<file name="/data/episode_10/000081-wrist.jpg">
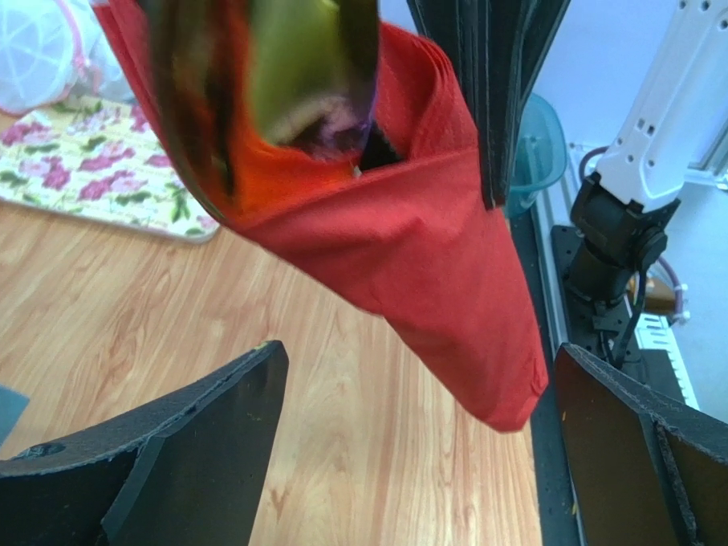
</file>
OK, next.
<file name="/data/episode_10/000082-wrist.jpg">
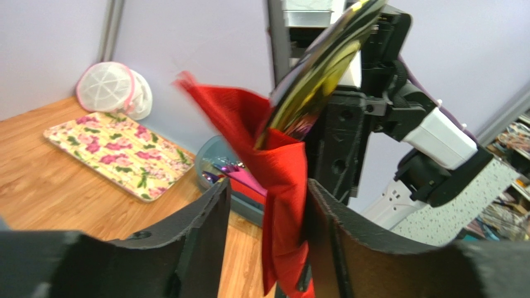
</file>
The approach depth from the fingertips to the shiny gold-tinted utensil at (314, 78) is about 22 mm.
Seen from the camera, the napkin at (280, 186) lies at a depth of 117 mm.
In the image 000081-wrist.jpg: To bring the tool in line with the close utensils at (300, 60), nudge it left.
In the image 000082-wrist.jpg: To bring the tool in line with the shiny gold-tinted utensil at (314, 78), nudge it right.
